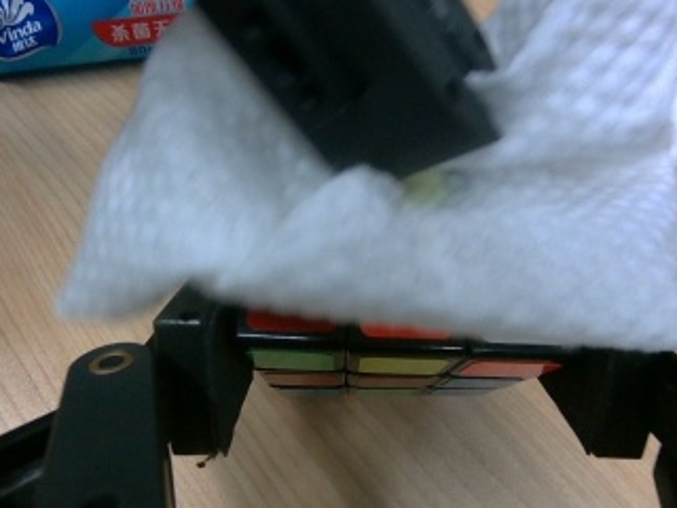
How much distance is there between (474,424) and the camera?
0.165m

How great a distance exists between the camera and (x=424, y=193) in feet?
0.206

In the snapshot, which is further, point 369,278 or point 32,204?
point 32,204

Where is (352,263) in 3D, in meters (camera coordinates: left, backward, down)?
(-0.002, -0.055, 0.001)

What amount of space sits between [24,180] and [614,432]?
22.2 cm

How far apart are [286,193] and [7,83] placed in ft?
0.760

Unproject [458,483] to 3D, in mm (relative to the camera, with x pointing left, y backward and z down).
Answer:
(-40, -153, 77)

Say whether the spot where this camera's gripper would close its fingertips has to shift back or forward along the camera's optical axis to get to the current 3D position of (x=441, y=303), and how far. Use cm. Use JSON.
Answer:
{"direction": "back", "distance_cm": 5.7}

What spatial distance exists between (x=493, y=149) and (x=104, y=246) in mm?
58

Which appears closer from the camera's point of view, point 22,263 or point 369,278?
point 369,278

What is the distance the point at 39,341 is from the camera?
0.522 feet

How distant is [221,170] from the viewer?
0.207ft

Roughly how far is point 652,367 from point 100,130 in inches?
9.00

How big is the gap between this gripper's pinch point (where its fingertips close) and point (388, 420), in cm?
7.2

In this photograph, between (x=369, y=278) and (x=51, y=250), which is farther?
(x=51, y=250)

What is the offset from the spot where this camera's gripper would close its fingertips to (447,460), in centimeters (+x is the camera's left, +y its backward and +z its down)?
(-2.7, -4.4, 6.4)

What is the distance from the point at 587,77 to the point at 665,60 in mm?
11

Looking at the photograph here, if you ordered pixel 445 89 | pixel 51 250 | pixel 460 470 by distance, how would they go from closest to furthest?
pixel 445 89 → pixel 460 470 → pixel 51 250

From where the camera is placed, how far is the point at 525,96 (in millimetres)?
60

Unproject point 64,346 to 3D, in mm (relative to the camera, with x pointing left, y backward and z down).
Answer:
(95, -160, 32)

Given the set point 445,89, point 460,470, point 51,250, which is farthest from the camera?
point 51,250

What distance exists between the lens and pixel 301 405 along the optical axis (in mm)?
160

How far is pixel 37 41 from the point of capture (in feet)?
0.692

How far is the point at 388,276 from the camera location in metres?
0.055

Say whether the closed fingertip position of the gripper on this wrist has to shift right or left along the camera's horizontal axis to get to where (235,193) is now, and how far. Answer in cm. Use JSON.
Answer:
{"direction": "left", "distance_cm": 2.5}

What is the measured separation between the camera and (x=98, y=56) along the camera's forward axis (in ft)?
0.745

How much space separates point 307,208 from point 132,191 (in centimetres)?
2.5
